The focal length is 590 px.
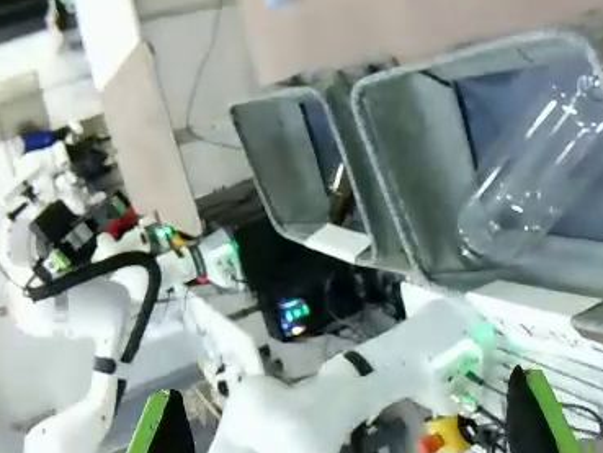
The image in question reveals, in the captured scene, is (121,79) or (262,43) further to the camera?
(121,79)

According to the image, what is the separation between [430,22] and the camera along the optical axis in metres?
0.59

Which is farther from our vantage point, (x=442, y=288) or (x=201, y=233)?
(x=201, y=233)

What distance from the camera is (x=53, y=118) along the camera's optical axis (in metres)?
4.90

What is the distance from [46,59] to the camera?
15.582 feet

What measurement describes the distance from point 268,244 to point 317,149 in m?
1.18

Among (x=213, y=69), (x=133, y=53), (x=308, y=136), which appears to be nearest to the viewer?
(x=308, y=136)

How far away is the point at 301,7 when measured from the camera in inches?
32.02

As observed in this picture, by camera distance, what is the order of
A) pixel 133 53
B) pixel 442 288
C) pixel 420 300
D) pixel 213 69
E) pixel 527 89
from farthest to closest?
pixel 213 69, pixel 133 53, pixel 420 300, pixel 442 288, pixel 527 89

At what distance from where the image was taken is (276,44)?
922mm

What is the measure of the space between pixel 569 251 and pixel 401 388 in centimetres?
49.8

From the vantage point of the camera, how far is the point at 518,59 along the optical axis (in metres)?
0.47

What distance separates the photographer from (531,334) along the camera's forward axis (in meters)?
0.52

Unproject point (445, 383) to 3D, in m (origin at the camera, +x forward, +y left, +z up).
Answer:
(0.953, -0.240, -0.261)

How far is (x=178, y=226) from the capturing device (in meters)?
2.19

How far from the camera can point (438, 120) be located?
0.60 meters

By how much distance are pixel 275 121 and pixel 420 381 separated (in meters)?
0.48

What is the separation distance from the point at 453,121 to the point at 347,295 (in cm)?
198.1

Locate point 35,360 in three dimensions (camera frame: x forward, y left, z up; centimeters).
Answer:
(538.4, 263.7, -128.8)

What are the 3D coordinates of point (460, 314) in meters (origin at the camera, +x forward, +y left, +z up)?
(0.957, -0.262, -0.145)

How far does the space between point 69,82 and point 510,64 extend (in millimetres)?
5054

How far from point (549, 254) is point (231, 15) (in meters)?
1.95

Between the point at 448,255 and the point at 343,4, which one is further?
the point at 343,4
